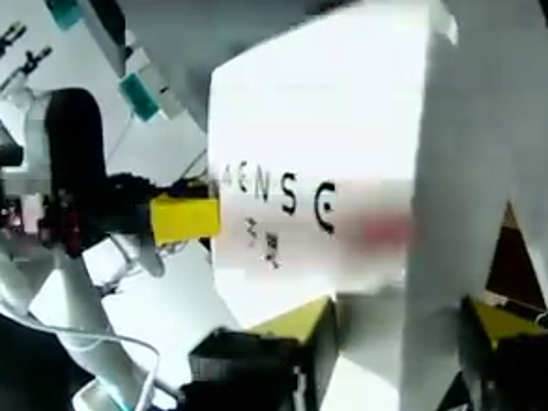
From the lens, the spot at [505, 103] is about 0.086 m away.
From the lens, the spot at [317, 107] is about 0.119 m away.
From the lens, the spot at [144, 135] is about 2.986 m away.
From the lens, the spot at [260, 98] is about 0.161 m away.
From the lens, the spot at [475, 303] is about 0.096 m away.
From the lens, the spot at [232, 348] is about 0.082 m away.
